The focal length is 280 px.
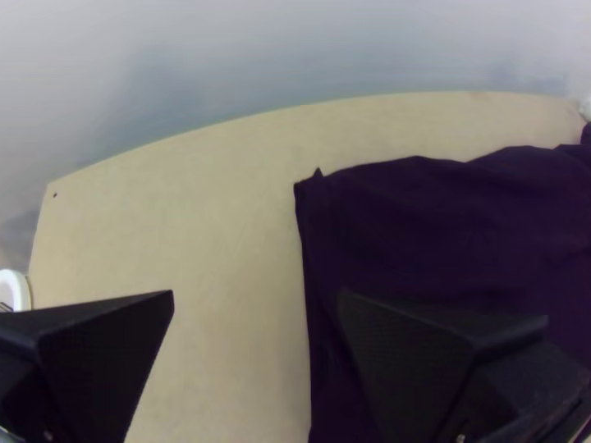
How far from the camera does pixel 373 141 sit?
0.26 meters

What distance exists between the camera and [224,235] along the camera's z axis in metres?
0.22

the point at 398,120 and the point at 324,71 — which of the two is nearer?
the point at 398,120

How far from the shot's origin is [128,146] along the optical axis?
1.293ft

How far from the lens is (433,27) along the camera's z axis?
34.2cm

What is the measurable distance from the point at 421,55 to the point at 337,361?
0.47 metres

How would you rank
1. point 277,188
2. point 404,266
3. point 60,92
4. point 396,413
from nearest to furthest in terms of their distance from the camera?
point 396,413 → point 404,266 → point 277,188 → point 60,92

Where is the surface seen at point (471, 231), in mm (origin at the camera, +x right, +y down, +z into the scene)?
(138, 7, 189)

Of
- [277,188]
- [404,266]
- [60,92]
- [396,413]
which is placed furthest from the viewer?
[60,92]

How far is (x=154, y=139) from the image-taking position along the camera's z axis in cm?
40.1

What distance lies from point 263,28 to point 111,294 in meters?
0.36

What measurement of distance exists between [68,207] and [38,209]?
35.7cm

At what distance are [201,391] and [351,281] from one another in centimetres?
12.6

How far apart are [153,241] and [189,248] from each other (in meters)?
0.04

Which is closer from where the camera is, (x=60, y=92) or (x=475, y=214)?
(x=475, y=214)

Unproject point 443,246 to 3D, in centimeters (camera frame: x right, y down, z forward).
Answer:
(11.1, 1.8, 18.9)

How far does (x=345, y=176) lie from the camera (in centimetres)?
22.4

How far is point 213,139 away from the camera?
272 mm

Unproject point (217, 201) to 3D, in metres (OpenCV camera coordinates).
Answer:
(-0.066, -0.017, 0.233)

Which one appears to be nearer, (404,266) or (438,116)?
(404,266)

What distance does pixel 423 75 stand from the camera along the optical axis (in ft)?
1.39

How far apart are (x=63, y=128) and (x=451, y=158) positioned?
534mm

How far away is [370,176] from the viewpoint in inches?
8.71
